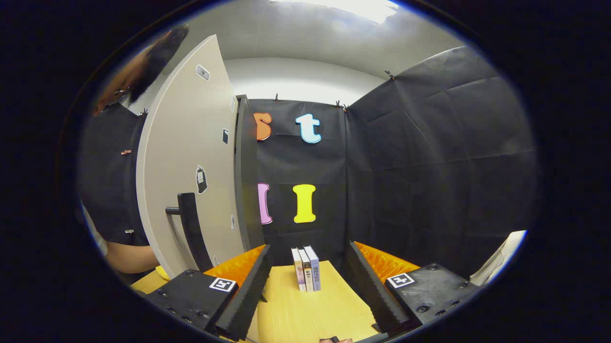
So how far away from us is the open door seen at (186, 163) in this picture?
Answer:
The depth is 16.9 centimeters.
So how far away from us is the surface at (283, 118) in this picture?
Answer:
The depth is 113.6 centimeters.
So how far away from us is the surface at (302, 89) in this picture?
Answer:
The depth is 132.5 centimeters.
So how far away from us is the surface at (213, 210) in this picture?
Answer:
The depth is 24.6 centimeters.
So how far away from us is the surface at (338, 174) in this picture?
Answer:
The depth is 118.2 centimeters.
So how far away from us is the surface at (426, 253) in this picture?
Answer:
The depth is 44.4 centimeters.
